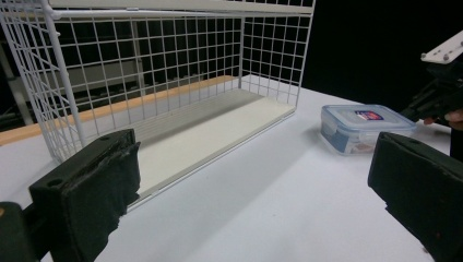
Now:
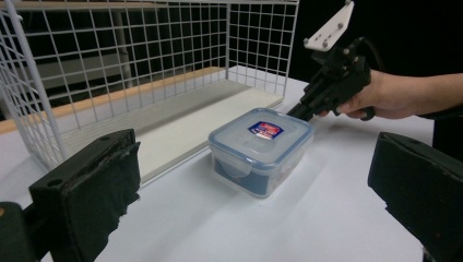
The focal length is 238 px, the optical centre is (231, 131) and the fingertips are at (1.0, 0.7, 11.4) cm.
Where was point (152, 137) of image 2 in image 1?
[167, 144]
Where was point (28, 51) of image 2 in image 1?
[63, 62]
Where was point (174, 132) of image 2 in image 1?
[188, 140]
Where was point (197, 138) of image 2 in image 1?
[210, 146]
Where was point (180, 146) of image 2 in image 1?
[194, 154]
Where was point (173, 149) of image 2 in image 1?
[187, 156]
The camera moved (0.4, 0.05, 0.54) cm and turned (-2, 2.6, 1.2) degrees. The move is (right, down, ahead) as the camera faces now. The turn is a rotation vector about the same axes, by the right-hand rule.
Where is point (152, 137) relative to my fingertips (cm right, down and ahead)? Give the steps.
In image 1: (167, 144)
Lens distortion: small
Corrected for the turn = (167, 144) rotated by (2, -2.6, -1.2) degrees = (156, 137)
Shift in x = 156 - 152 = 4 px, too small to triangulate
Depth: about 33.6 cm
Right of the camera = (x - centre x) * depth / focal length = (152 - 231) * 33.6 / 238 = -11.2 cm
Down from the camera = (y - centre y) * depth / focal length = (137 - 131) * 33.6 / 238 = 0.8 cm
Offset = (right, down, depth) - fingertips = (-11.2, 0.8, 33.6) - (1.0, 0.7, 11.4) = (-12.2, 0.1, 22.2) cm
Between the fingers? no
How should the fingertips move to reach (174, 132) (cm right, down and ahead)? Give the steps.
In image 1: (188, 140)
Lens distortion: small
Corrected for the turn = (188, 140) rotated by (2, -2.6, -1.2) degrees = (177, 133)
Shift in x = 177 - 174 = 3 px, too small to triangulate
Depth: about 34.8 cm
Right of the camera = (x - centre x) * depth / focal length = (174 - 231) * 34.8 / 238 = -8.3 cm
Down from the camera = (y - centre y) * depth / focal length = (132 - 131) * 34.8 / 238 = 0.1 cm
Offset = (right, down, depth) - fingertips = (-8.3, 0.1, 34.8) - (1.0, 0.7, 11.4) = (-9.3, -0.6, 23.4) cm
Between the fingers? no
